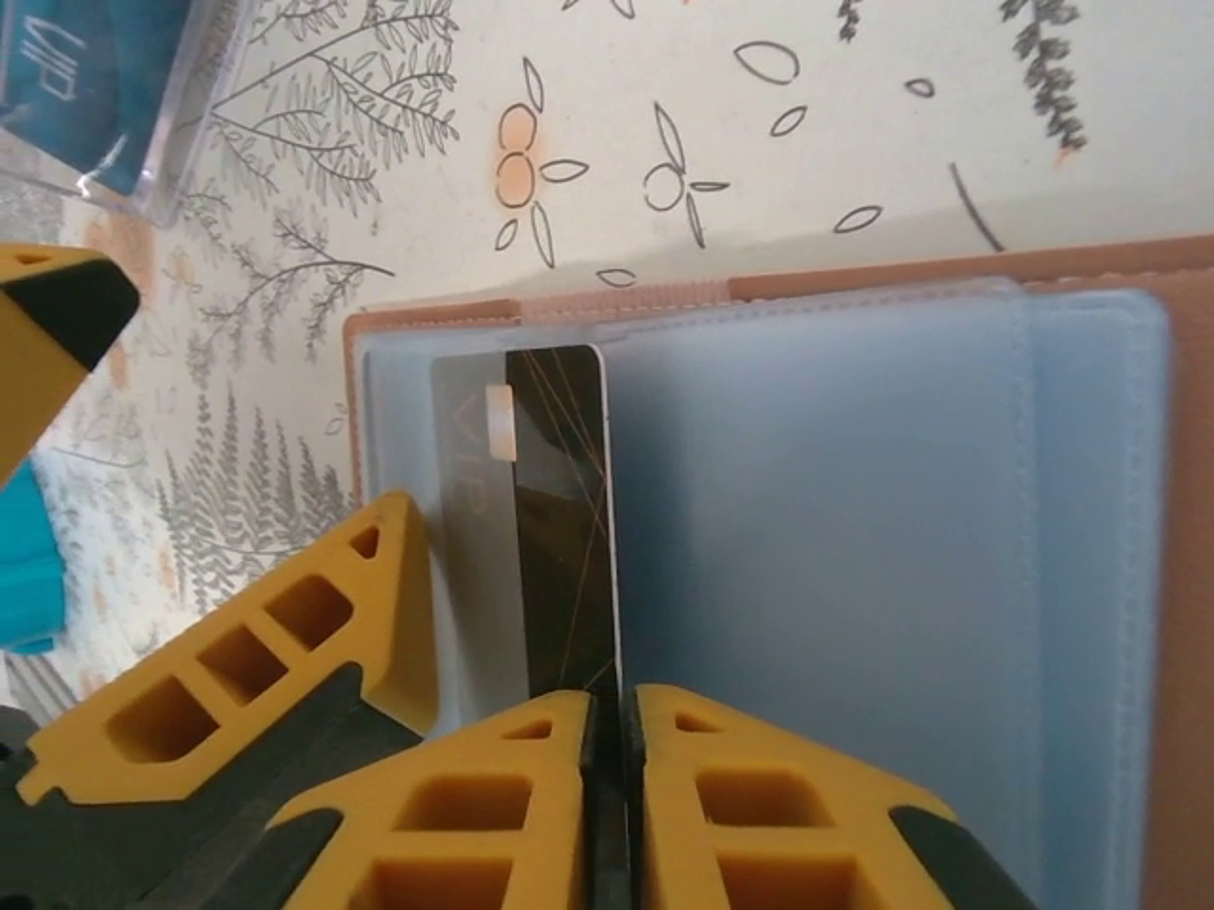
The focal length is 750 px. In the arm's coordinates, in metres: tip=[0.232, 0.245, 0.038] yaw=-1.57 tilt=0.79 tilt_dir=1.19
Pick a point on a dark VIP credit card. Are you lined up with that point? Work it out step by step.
Dark VIP credit card: pixel (554, 514)
Where the gripper would land if lowered straight down: (705, 672)
Offset right in the image ≈ -0.013 m
Offset up in the image ≈ 0.024 m
Image right, in the arm's axes = (cos(yaw), sin(yaw)) = (cos(-1.57), sin(-1.57)) = (0.001, -1.000)
Image up, in the arm's axes = (-sin(yaw), cos(yaw)) = (1.000, 0.001)
Move = offset right × image right + offset up × image up = -0.013 × (0.001, -1.000) + 0.024 × (1.000, 0.001) = (0.024, 0.013) m
Target = tip + move = (0.232, 0.245) + (0.024, 0.013) = (0.256, 0.258) m
Distance to move = √(0.024² + 0.013²) = 0.027 m
Lined up (within 0.02 m)? 0.027 ≥ 0.02, so no
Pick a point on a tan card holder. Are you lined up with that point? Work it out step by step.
Tan card holder: pixel (892, 272)
Where the gripper would land if lowered straight down: (705, 672)
Offset right in the image ≈ 0.022 m
Offset up in the image ≈ 0.055 m
Image right, in the arm's axes = (cos(yaw), sin(yaw)) = (cos(-1.57), sin(-1.57)) = (0.001, -1.000)
Image up, in the arm's axes = (-sin(yaw), cos(yaw)) = (1.000, 0.001)
Move = offset right × image right + offset up × image up = 0.022 × (0.001, -1.000) + 0.055 × (1.000, 0.001) = (0.055, -0.022) m
Target = tip + move = (0.232, 0.245) + (0.055, -0.022) = (0.287, 0.223) m
Distance to move = √(0.055² + (-0.022)²) = 0.059 m
Lined up (within 0.02 m)? 0.059 ≥ 0.02, so no
